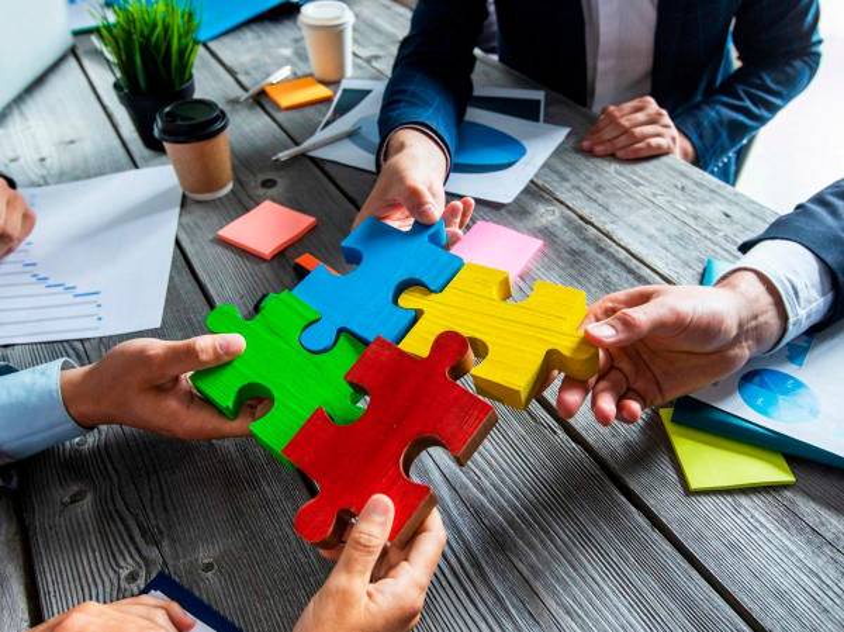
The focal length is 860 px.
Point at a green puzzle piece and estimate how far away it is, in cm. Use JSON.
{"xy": [280, 370], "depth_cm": 60.3}
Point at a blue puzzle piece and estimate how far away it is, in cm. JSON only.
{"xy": [376, 283], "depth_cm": 64.9}
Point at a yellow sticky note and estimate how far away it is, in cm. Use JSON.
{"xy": [723, 460], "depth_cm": 60.8}
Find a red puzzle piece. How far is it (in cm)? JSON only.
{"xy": [388, 438], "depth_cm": 55.3}
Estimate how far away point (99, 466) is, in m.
0.625
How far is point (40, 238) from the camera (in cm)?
84.2
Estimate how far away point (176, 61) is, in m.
0.904
